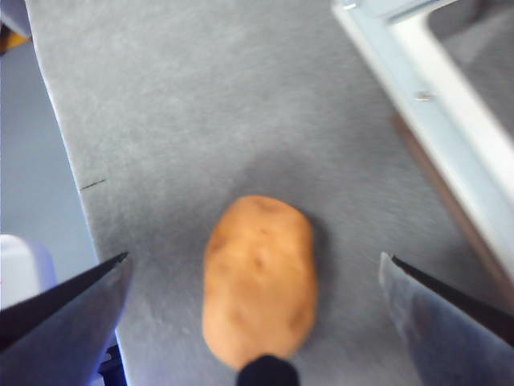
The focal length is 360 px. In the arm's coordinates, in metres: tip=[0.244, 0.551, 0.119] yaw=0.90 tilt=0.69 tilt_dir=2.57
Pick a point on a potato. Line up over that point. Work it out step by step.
Potato: at (259, 277)
Where the gripper would land: (269, 273)
Gap right in the image ≈ -0.005 m
Gap up in the image ≈ -0.002 m
Image right, in the arm's axes = (cos(yaw), sin(yaw)) = (cos(0.90), sin(0.90)) = (0.622, 0.783)
Image up, in the arm's axes = (-sin(yaw), cos(yaw)) = (-0.783, 0.622)
Move = gap right · image right + gap up · image up = -0.005 · (0.622, 0.783) + (-0.002) · (-0.783, 0.622) = (-0.002, -0.005) m
New position = tip + move = (0.244, 0.551) + (-0.002, -0.005) = (0.242, 0.546) m
Length of the move = √((-0.002)² + (-0.005)²) = 0.005 m
Already lined up (within 0.02 m)? 0.005 < 0.02, so yes
